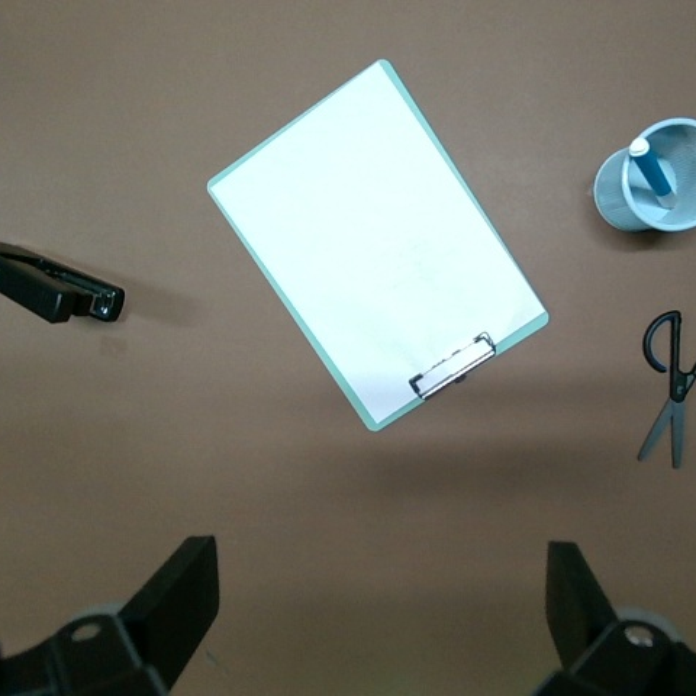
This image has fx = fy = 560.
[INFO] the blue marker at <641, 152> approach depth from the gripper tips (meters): 0.296
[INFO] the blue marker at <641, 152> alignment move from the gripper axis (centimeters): 18.5 right, then 18.2 up
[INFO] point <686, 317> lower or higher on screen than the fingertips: higher
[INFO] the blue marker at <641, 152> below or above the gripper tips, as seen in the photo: above
